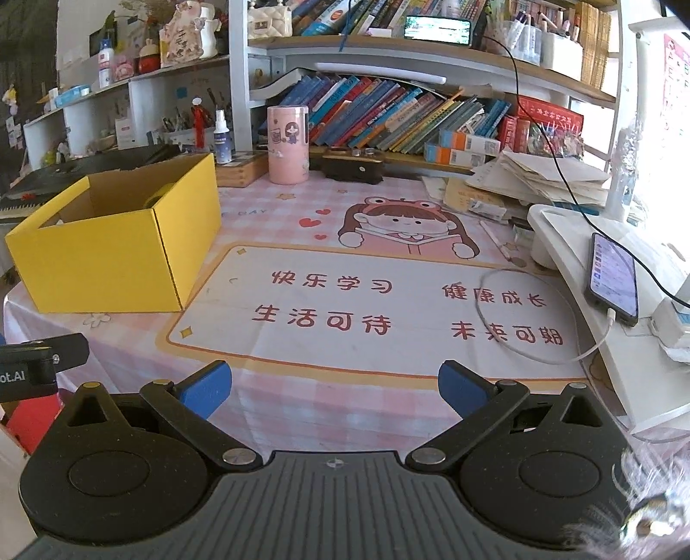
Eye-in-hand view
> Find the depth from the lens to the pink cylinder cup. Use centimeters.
60
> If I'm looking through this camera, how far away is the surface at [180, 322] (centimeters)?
31
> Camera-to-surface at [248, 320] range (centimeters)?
32
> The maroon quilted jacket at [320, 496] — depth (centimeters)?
not in the image
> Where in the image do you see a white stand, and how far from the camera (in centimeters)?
[574, 241], 34 cm
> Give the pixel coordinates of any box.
[108, 254]
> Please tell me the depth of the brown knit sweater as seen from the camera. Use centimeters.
not in this picture
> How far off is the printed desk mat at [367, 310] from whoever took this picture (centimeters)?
33
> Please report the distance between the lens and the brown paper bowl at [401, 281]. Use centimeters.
no brown paper bowl visible
